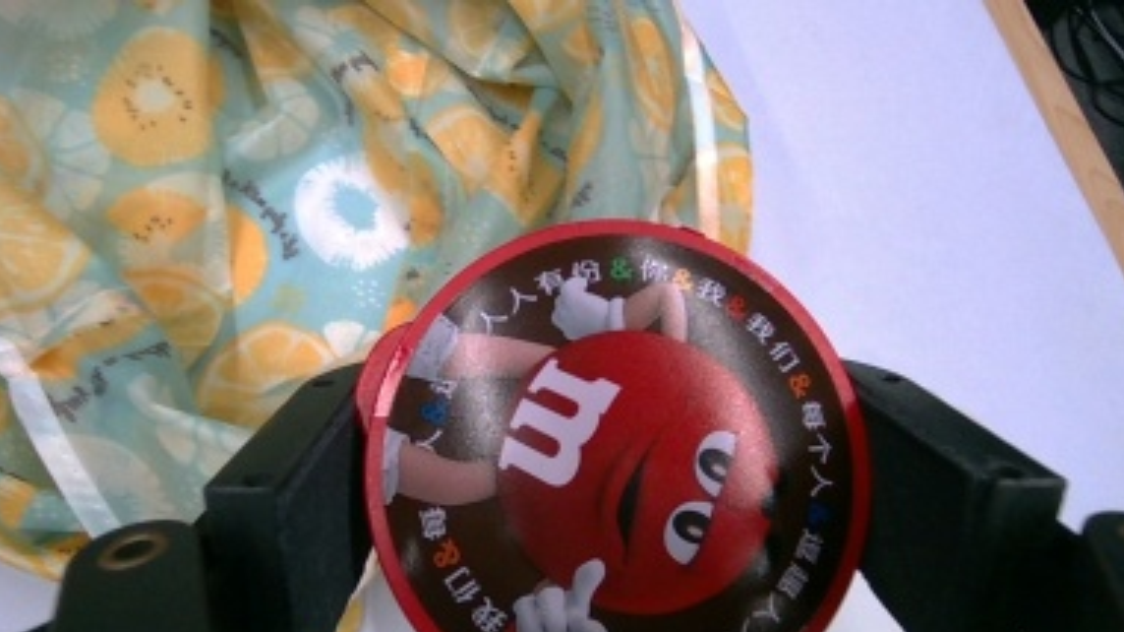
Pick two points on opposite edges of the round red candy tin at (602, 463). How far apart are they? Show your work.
Physical size: about 5.6 cm
Edges: (367, 463), (865, 463)
Size in pixels = 865 - 367 = 498 px
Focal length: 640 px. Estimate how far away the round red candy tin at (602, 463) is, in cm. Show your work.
Distance from the camera = focal length * physical size / size in pixels = 640 * 5.6 / 498 = 7.2 cm
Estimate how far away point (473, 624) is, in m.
0.068
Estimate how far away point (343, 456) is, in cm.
7.6
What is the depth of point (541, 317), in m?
0.072
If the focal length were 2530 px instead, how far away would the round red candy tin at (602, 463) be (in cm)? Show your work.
Distance from the camera = focal length * physical size / size in pixels = 2530 * 5.6 / 498 = 28.4 cm
